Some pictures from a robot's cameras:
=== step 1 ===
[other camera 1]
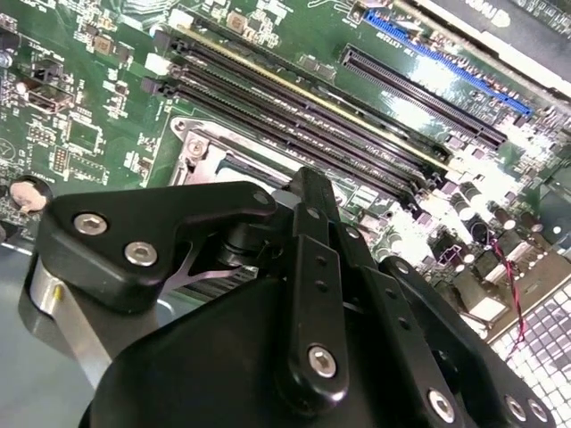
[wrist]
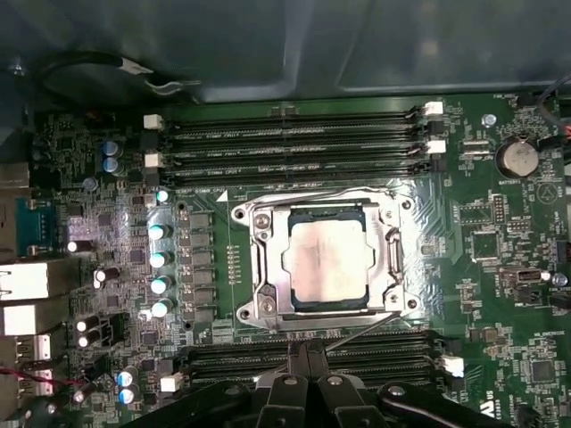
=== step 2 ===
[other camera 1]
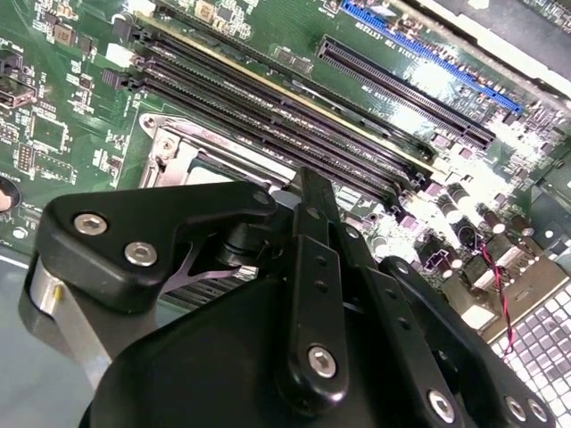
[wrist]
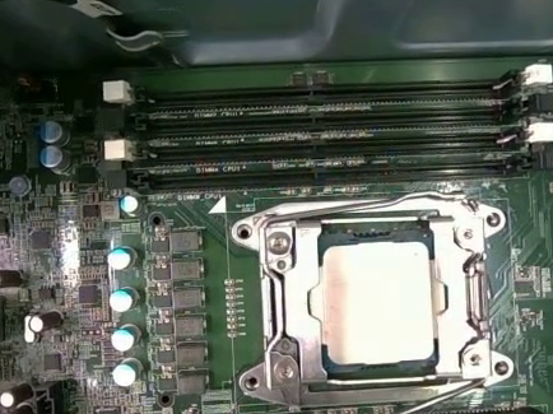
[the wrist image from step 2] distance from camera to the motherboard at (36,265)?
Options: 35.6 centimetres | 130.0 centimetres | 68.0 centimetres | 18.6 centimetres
18.6 centimetres
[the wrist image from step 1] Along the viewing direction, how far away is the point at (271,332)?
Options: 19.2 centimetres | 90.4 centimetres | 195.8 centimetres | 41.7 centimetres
19.2 centimetres
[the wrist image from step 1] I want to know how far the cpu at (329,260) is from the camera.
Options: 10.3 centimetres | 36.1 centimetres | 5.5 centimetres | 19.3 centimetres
19.3 centimetres
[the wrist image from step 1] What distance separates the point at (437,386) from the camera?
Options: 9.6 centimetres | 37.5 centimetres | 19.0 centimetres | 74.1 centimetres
19.0 centimetres
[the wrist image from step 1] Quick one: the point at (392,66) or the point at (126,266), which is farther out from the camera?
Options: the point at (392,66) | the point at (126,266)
the point at (126,266)
